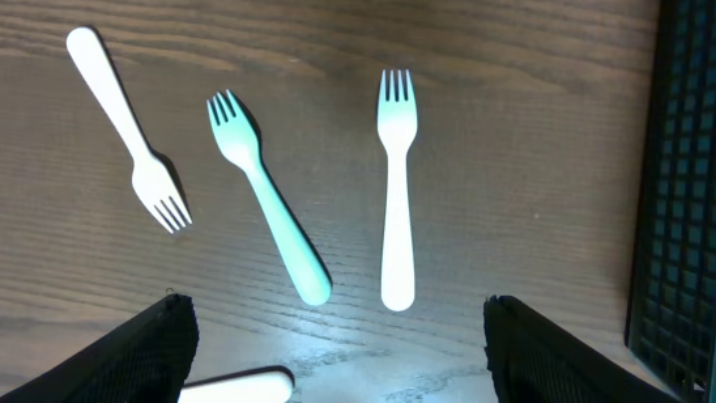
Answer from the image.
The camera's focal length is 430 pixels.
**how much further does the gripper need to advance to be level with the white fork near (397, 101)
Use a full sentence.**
Along where the gripper points, the separation between its tips and the white fork near (397, 101) is 0.199 m.

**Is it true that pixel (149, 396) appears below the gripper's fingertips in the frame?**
Yes.

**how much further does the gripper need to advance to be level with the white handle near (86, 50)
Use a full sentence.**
Along where the gripper points, the separation between its tips and the white handle near (86, 50) is 0.233 m.

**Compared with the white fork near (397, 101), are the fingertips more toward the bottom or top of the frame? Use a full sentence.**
The fingertips are nearer the bottom of the frame than the white fork near (397, 101).

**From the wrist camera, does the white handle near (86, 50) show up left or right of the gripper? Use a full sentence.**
Horizontally, the white handle near (86, 50) is offset from the gripper to the left.

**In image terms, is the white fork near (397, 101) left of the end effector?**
no

